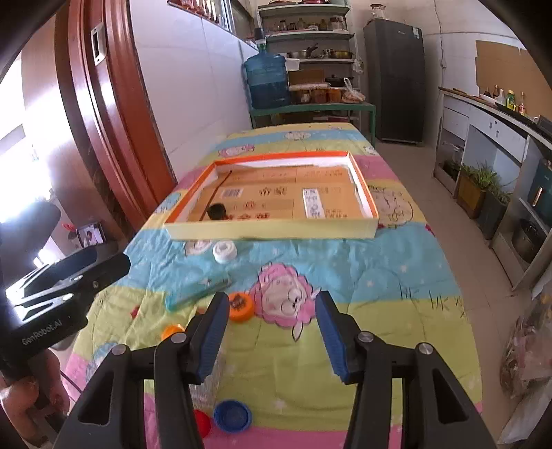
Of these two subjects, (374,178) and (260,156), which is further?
(260,156)

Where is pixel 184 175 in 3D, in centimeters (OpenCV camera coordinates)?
(-24.2, -17.9, 51.9)

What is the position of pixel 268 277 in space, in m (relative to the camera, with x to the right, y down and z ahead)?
(-0.007, 0.041, 0.235)

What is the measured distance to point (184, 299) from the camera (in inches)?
8.50

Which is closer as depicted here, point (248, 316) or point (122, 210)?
point (248, 316)

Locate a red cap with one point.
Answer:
[202, 423]

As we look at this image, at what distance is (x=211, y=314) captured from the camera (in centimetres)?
9.2

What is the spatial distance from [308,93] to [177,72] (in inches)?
38.72

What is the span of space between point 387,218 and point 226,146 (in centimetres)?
56.9

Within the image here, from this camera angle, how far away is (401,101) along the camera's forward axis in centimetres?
158.6

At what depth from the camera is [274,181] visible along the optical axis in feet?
1.272

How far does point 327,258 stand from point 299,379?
0.138 meters

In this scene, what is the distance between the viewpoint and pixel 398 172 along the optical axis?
4.624 feet

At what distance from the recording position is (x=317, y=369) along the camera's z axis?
154mm

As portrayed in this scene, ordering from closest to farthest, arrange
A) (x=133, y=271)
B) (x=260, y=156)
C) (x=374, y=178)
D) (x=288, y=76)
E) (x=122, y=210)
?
(x=133, y=271), (x=374, y=178), (x=260, y=156), (x=122, y=210), (x=288, y=76)

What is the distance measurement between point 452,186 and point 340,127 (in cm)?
114.6

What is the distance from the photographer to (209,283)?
22.6 cm

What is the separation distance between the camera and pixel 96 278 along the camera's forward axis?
4.14 inches

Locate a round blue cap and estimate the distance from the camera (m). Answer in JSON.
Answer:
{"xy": [232, 415], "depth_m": 0.125}
